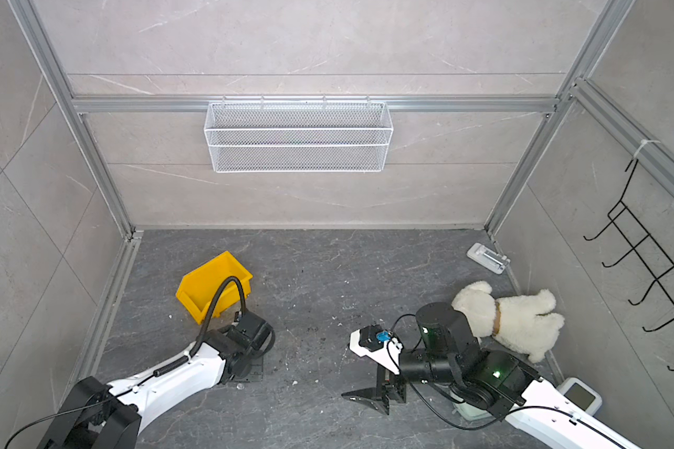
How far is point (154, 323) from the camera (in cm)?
101.2
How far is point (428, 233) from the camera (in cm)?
122.7
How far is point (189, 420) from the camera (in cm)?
85.4
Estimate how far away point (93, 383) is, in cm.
46.5
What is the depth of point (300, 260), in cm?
115.6
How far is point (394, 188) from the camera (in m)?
1.16
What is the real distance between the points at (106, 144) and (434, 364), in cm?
97.7
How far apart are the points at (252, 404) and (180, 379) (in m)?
0.39
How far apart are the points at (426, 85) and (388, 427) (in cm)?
80.4
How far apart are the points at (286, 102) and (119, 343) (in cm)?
73.3
